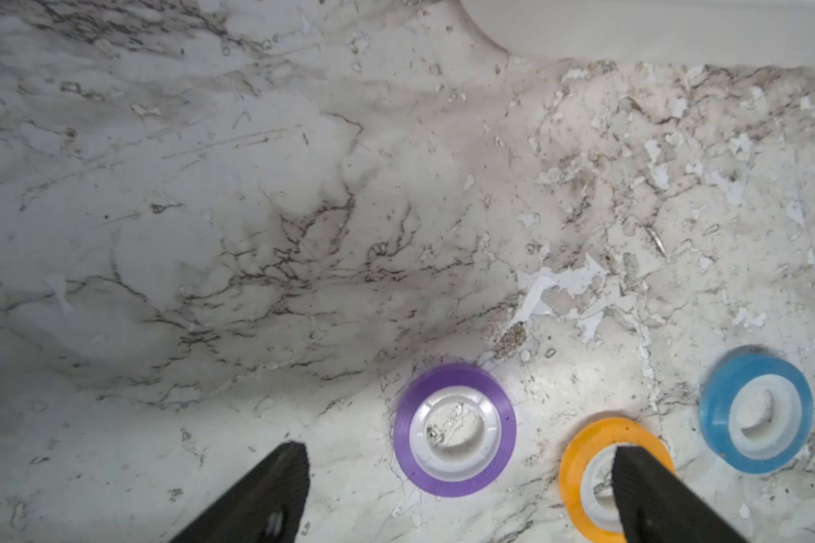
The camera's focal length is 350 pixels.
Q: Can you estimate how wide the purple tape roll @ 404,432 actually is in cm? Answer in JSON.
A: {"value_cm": 5.3}
